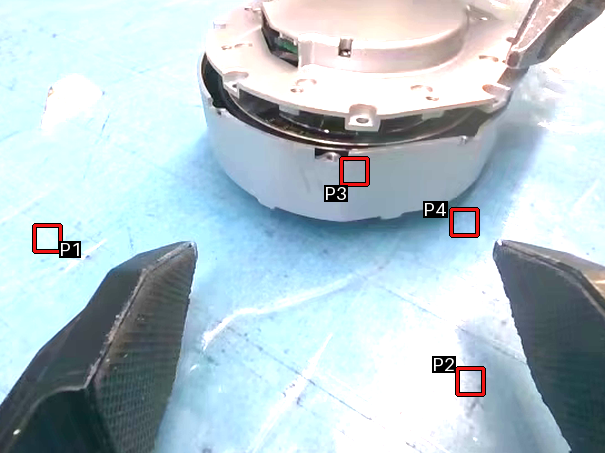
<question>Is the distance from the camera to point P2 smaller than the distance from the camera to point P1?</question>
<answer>yes</answer>
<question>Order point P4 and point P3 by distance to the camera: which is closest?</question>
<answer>point P3</answer>
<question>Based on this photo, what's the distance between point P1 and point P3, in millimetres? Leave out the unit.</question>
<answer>95</answer>
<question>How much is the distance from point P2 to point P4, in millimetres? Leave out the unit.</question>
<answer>51</answer>
